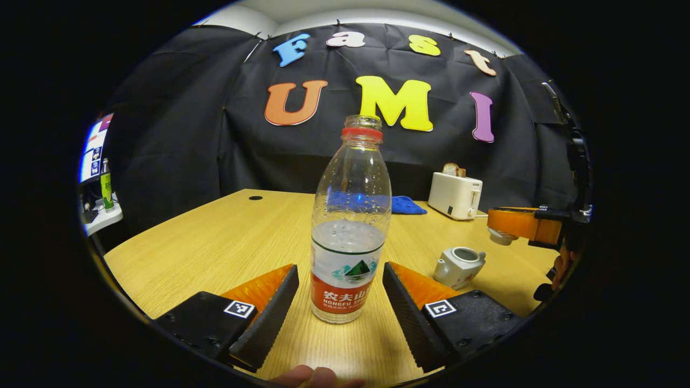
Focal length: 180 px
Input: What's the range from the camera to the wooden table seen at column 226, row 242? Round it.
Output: 10 in or so.
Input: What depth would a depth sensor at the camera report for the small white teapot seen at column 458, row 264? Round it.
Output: I'd estimate 6 in.
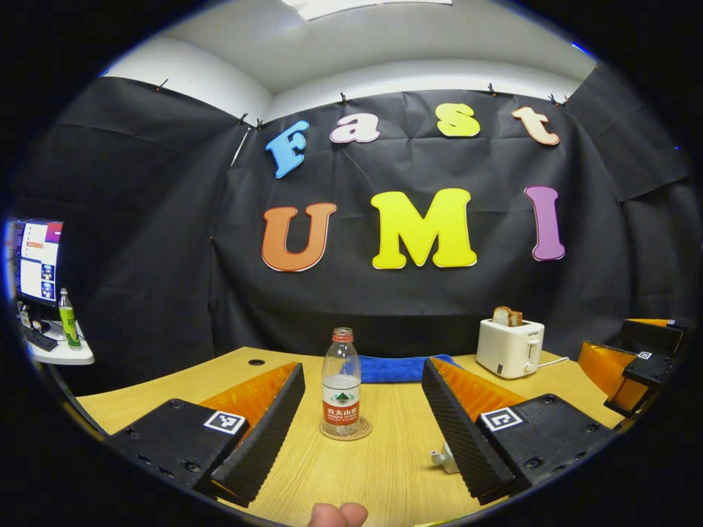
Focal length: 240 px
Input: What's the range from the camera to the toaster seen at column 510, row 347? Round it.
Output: 16 in or so.
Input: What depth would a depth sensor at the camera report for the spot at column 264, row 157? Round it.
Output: I'd estimate 37 in.
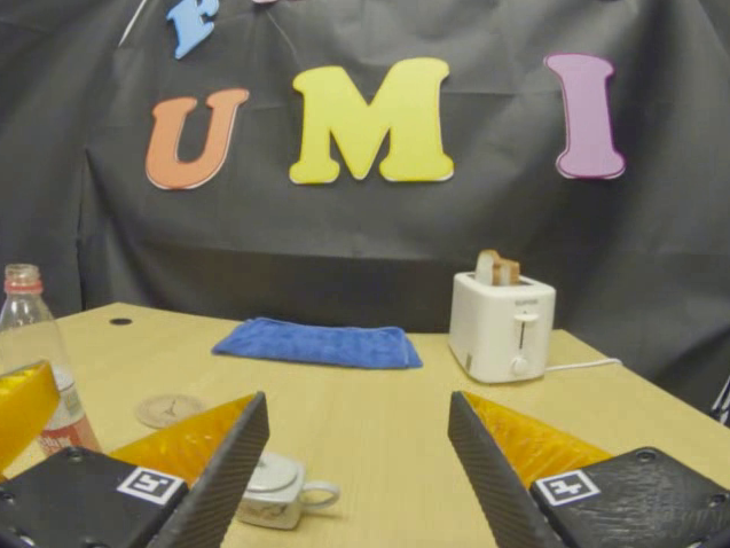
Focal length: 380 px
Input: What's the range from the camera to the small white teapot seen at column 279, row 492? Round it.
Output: 8 in or so.
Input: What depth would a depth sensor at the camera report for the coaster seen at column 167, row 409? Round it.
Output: I'd estimate 15 in.
